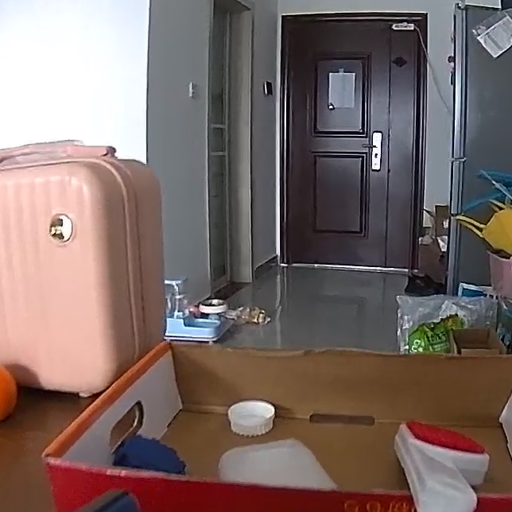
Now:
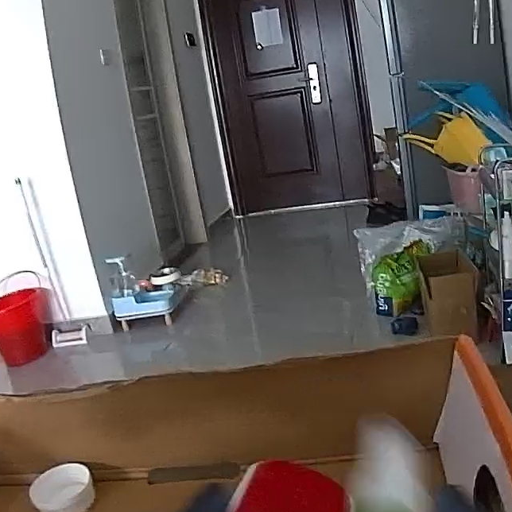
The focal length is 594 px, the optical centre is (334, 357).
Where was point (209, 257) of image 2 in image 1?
[251, 298]
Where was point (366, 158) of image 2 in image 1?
[412, 231]
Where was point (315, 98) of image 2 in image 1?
[374, 165]
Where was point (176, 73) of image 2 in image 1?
[250, 117]
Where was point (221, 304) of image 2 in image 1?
[260, 342]
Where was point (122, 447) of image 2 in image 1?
[295, 395]
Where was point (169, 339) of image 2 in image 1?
hidden
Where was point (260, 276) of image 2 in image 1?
[299, 323]
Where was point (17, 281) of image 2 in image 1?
hidden
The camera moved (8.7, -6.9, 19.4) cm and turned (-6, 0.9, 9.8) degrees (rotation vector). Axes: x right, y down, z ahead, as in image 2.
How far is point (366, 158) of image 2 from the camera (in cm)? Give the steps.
In image 1: (412, 231)
Lens distortion: too large to triangulate
Estimated depth ≈ 435.2 cm
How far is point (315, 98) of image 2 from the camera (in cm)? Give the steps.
In image 1: (374, 165)
Lens distortion: too large to triangulate
Estimated depth ≈ 417.1 cm
